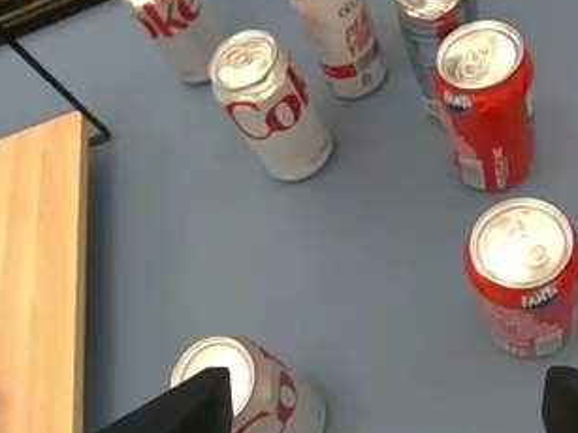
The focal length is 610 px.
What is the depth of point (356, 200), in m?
0.507
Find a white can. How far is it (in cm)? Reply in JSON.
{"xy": [260, 91], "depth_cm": 44.5}
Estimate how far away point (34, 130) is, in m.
0.604
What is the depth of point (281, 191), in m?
0.535
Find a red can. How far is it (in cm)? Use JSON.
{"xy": [482, 64], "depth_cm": 38.3}
